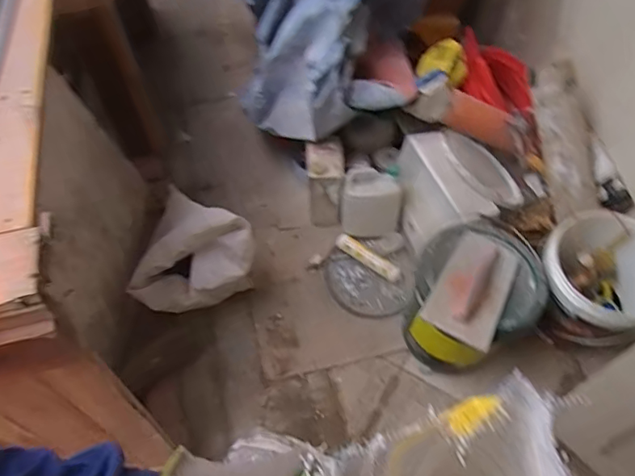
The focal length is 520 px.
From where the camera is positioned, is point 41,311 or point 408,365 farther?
point 408,365

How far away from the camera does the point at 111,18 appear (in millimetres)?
1579

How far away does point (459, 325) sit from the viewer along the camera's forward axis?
1.14m

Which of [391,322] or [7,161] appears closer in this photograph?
[7,161]

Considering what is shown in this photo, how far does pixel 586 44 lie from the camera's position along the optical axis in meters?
1.64

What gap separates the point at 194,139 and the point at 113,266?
2.003ft

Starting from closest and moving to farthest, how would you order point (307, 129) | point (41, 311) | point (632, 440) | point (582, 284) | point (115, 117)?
point (41, 311), point (632, 440), point (582, 284), point (307, 129), point (115, 117)

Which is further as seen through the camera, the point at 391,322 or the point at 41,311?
the point at 391,322

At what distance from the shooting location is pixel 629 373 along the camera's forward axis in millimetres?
1046

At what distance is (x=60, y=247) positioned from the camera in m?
1.29

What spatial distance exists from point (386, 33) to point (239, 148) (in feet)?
2.11

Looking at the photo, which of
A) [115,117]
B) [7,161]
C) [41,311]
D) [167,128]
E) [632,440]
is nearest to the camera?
[41,311]

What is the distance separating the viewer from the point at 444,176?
60.18 inches

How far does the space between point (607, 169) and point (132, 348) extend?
1417mm

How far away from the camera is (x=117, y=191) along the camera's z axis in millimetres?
1519

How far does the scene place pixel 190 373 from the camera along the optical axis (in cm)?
142.4

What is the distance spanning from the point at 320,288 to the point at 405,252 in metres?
0.29

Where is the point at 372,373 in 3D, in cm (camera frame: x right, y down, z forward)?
(15.5, 38.1, 145.3)

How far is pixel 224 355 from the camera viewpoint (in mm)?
1472

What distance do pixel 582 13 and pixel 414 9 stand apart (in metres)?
0.53

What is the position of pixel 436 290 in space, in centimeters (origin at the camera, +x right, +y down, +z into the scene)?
(27.2, 11.9, 118.5)

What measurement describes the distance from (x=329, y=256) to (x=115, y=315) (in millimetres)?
645

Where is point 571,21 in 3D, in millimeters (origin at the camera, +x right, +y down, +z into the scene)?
(810, -691, 1657)
